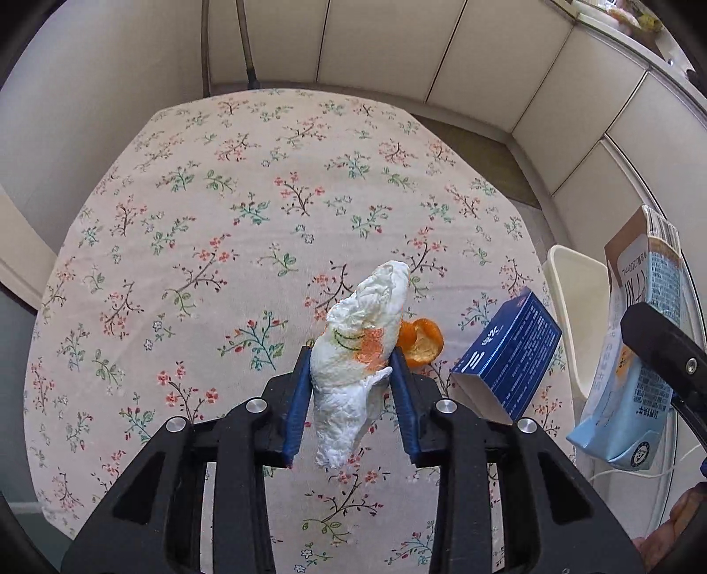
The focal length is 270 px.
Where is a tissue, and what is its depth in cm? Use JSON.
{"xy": [349, 373], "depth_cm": 10.1}
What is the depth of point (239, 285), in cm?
21.5
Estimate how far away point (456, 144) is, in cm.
86.1
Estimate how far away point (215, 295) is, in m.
0.21
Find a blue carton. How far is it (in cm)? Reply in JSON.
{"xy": [502, 369], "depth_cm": 18.1}
